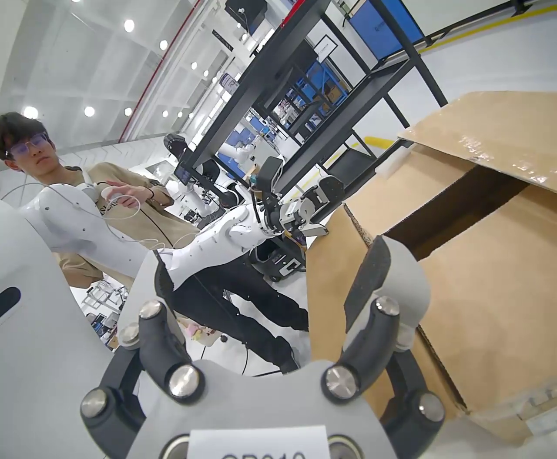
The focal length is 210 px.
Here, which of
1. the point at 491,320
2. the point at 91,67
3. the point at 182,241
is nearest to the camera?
the point at 491,320

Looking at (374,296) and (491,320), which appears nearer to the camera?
(374,296)

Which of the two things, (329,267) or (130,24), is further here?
(130,24)

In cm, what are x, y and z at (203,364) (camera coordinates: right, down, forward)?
(-2.0, 4.0, 6.0)

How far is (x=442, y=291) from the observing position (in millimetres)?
158

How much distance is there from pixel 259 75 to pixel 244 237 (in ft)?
1.677

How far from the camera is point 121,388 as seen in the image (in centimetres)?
6.6

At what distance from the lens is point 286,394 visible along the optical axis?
5.3cm

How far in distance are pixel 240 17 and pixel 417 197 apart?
139.37 inches

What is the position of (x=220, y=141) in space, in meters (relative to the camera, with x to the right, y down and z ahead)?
(-0.212, -0.345, 0.853)

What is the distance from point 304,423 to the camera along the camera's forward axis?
0.048m

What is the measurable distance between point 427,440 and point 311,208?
1.290 feet

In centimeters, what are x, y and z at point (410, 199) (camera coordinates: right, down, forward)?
(17.2, -3.2, 25.5)

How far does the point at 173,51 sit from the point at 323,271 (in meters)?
5.768

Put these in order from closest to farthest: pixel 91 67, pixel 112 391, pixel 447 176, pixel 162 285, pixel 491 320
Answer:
pixel 112 391 < pixel 162 285 < pixel 491 320 < pixel 447 176 < pixel 91 67

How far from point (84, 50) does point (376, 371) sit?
5139mm

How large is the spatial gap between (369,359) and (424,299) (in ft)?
0.110

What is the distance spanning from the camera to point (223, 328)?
84.9 centimetres

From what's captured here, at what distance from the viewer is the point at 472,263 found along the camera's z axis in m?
0.153

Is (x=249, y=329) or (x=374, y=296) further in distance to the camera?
(x=249, y=329)

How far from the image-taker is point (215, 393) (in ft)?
0.176

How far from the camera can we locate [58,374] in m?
0.236

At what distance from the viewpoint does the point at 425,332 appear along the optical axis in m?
0.148
